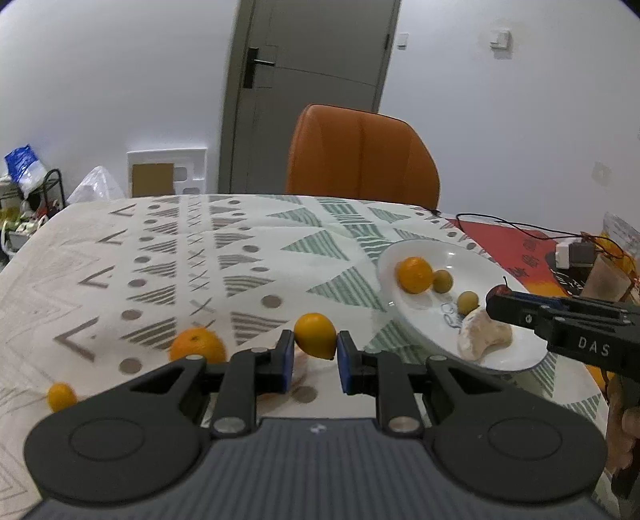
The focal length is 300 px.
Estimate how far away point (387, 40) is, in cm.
133.9
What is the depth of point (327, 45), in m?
1.29
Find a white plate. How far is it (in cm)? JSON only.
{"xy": [424, 320], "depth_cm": 27.6}
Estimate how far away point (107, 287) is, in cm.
23.3
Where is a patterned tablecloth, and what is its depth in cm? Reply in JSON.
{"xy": [160, 256], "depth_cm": 29.4}
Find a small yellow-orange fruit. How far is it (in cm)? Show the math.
Location: (315, 335)
Edge pixels: (312, 356), (318, 313)
Size in the image = sqrt((318 - 312)^2 + (356 - 313)^2) = 43 px
Actual size: about 2.2 cm
Distance from the camera = focal length * actual size / size in the image = 300 * 2.2 / 43 = 15.3 cm
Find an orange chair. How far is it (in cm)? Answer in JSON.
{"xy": [362, 154], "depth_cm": 77.3}
